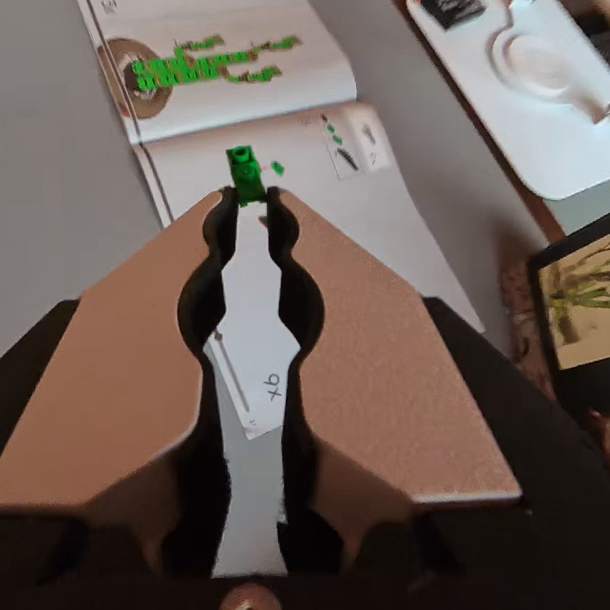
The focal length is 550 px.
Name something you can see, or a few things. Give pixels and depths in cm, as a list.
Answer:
- open instruction booklet (208, 41): 37.0 cm

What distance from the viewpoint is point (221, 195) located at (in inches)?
4.88

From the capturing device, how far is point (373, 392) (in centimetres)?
8.1

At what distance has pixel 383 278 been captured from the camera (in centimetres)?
10.2

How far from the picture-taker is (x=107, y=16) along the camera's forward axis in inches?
13.90

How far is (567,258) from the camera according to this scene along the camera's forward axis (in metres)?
0.341

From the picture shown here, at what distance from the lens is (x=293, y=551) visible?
11.74 inches

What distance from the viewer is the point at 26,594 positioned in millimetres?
54
